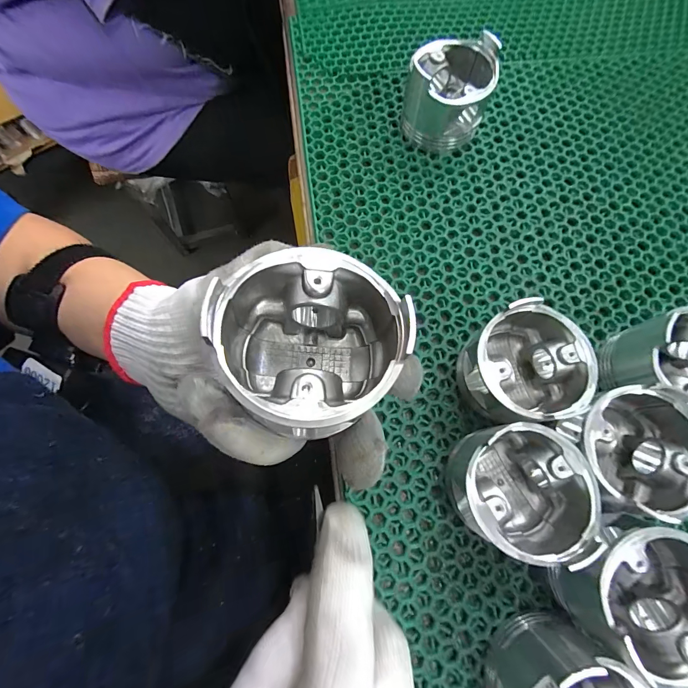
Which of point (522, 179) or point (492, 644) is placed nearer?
point (492, 644)

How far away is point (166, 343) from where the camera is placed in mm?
168

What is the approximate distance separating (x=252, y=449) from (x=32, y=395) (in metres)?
0.13

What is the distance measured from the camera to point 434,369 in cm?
25.8

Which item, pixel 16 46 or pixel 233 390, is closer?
pixel 233 390

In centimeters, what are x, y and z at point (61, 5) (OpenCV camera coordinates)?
(-33.1, -39.7, 40.5)

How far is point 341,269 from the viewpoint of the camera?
0.14 metres

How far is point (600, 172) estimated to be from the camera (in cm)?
30.7

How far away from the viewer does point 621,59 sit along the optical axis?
0.35 m

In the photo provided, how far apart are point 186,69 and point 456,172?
451mm

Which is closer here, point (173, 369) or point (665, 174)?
point (173, 369)

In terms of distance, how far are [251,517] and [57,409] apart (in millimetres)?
200

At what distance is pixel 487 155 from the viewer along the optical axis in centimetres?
31.1

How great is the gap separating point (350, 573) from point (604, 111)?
0.44 m

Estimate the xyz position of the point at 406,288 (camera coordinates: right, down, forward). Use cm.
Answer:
(5.0, -4.4, 27.8)

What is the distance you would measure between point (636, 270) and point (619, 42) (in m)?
0.27

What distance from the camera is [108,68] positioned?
1.555 ft

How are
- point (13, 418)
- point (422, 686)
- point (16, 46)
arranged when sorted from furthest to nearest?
1. point (16, 46)
2. point (422, 686)
3. point (13, 418)

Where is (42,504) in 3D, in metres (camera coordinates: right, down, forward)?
(-0.125, 0.067, 0.143)

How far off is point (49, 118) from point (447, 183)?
0.63m

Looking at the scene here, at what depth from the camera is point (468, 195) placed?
300mm

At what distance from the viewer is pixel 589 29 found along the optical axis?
14.14 inches

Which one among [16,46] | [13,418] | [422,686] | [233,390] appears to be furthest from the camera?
[16,46]
